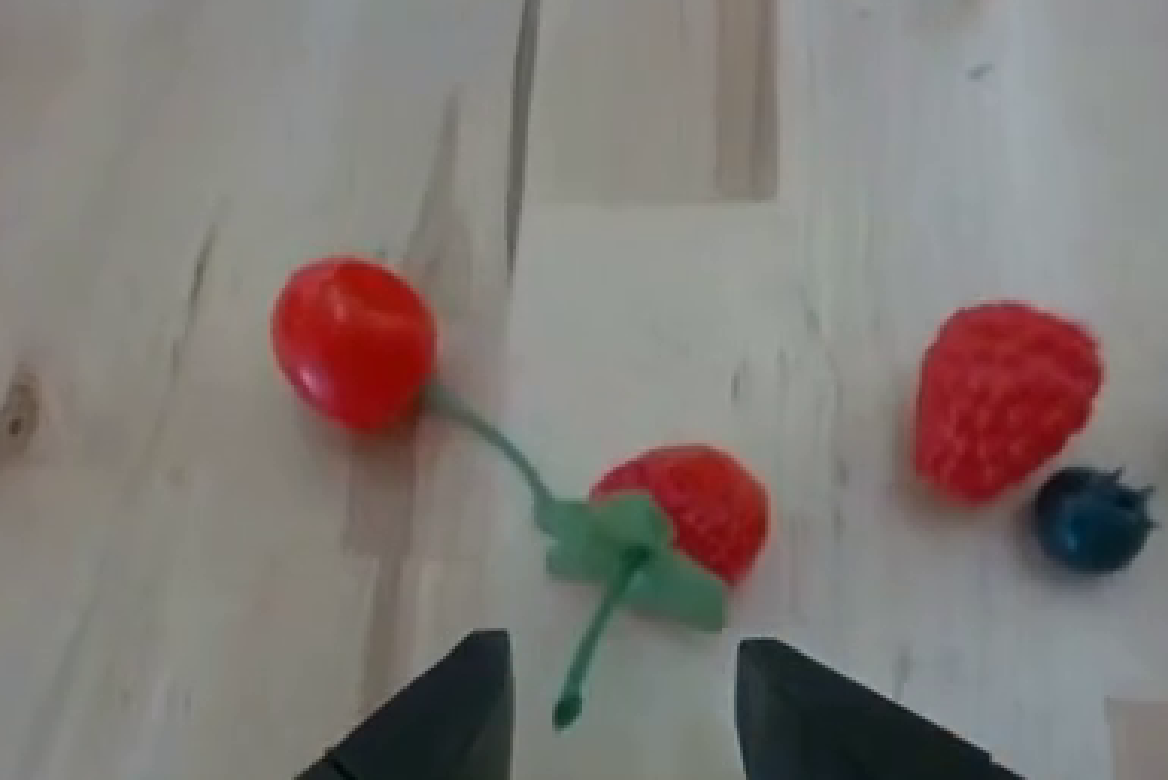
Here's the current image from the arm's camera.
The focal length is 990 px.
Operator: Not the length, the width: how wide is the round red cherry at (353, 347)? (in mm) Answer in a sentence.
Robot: To grasp the round red cherry at (353, 347), the gripper must open about 27 mm.
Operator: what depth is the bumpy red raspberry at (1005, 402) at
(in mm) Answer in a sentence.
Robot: Relative to the camera, the bumpy red raspberry at (1005, 402) sits at a depth of 131 mm.
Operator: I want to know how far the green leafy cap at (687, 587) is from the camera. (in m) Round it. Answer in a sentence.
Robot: From where the picture was taken, the green leafy cap at (687, 587) is about 0.13 m away.
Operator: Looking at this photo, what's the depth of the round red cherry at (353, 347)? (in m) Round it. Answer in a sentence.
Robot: Along the camera's viewing axis, the round red cherry at (353, 347) is 0.14 m out.
